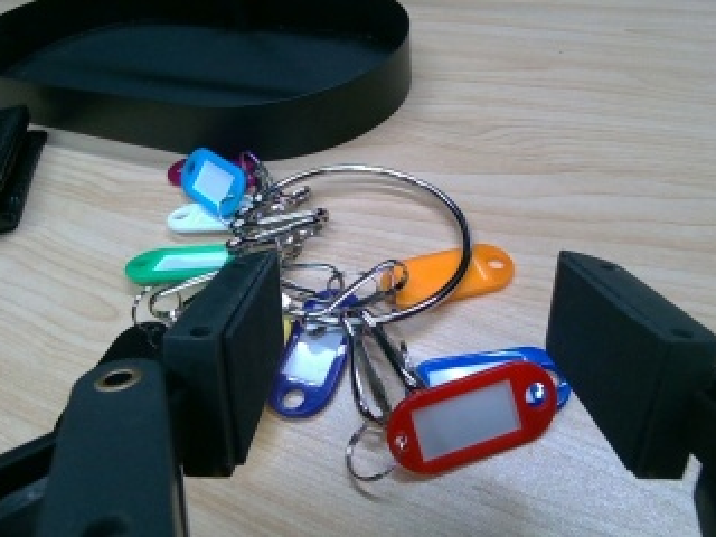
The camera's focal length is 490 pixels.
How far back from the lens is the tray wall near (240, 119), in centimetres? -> 22.4
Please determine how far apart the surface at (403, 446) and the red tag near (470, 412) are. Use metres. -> 0.020
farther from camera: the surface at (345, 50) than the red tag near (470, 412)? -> Yep
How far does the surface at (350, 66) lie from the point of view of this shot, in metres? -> 0.300
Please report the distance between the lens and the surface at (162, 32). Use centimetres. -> 37.1
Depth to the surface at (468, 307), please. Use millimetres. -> 165
